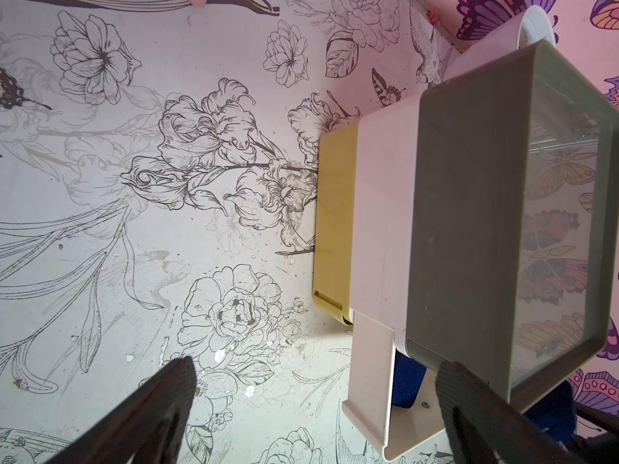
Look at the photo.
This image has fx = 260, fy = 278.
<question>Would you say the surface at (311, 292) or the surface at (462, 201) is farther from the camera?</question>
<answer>surface at (311, 292)</answer>
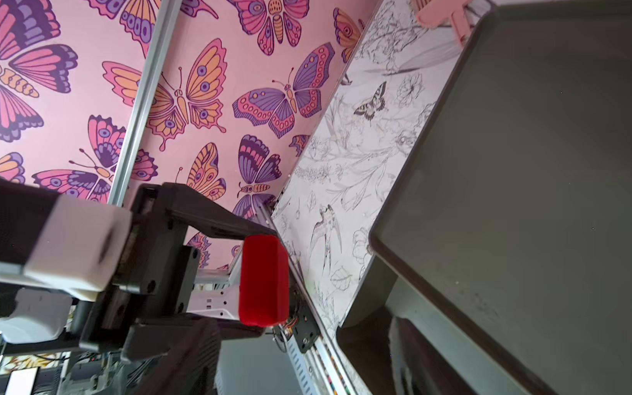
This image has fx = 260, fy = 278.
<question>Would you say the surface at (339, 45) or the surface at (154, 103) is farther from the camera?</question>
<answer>surface at (339, 45)</answer>
